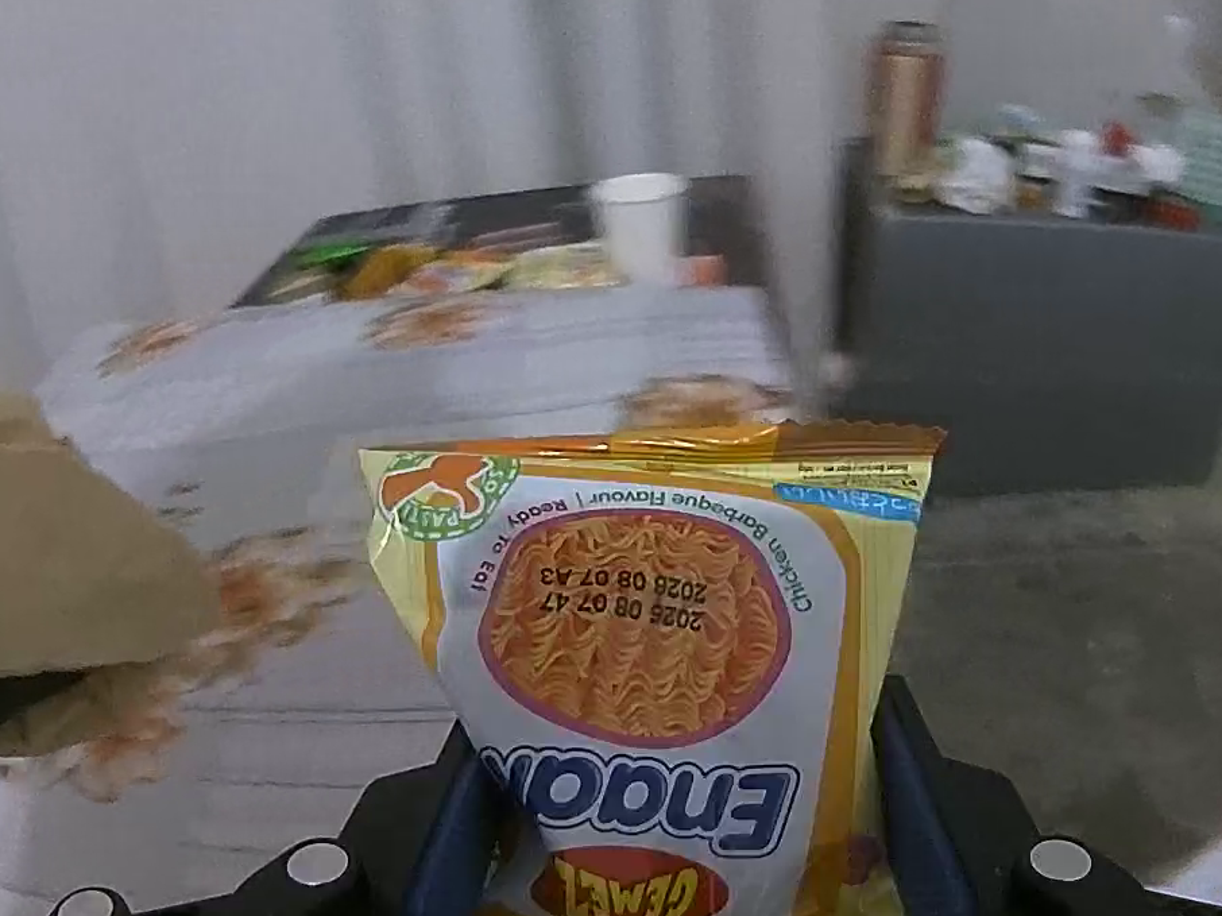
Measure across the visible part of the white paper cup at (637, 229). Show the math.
Real size ≈ 7.3 cm
Opposite edges: (596, 229), (684, 229)
Apparent size = 684 - 596 = 88 px
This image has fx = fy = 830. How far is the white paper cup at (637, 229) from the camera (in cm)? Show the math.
Depth = focal length · real size / apparent size = 830 · 7.3 / 88 = 68.9 cm
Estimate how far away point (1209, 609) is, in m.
0.911
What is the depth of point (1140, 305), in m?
0.898
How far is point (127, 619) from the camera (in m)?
0.138
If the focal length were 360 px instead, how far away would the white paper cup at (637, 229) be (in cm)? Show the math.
Depth = focal length · real size / apparent size = 360 · 7.3 / 88 = 29.9 cm
